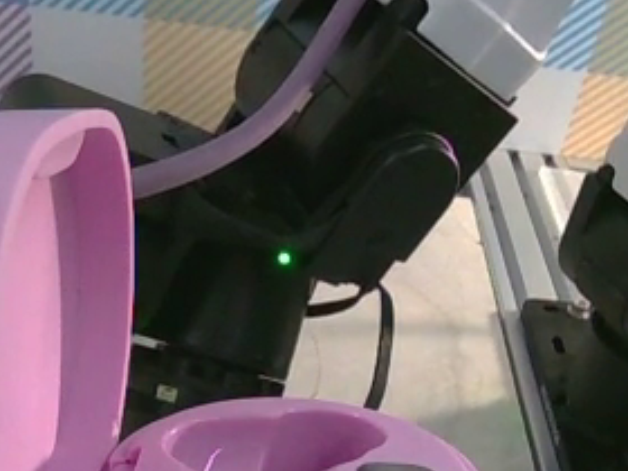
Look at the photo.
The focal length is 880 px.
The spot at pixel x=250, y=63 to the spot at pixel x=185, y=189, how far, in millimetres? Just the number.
66
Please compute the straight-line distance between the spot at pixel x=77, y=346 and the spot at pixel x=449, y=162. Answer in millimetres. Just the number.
175
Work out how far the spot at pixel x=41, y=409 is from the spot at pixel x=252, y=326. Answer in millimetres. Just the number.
200
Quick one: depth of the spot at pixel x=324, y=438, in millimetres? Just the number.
101
